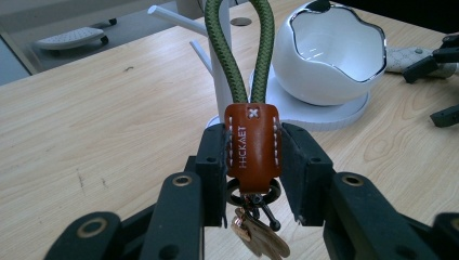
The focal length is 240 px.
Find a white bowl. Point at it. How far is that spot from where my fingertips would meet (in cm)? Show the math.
Where the fingertips would meet: pixel (249, 145), depth ~ 11.4 cm
White bowl: pixel (329, 53), depth ~ 33.1 cm
Forward = object depth - fingertip depth = 33.1 - 11.4 = 21.7 cm
Right of the fingertips ~ 13.2 cm
Down from the fingertips ~ -11.6 cm
Distance = sqrt(forward**2 + right**2 + down**2) = sqrt(21.7**2 + 13.2**2 + (-11.6)**2) = 27.9 cm
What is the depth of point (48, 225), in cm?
22.2
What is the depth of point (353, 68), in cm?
31.1
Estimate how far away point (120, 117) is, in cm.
32.4
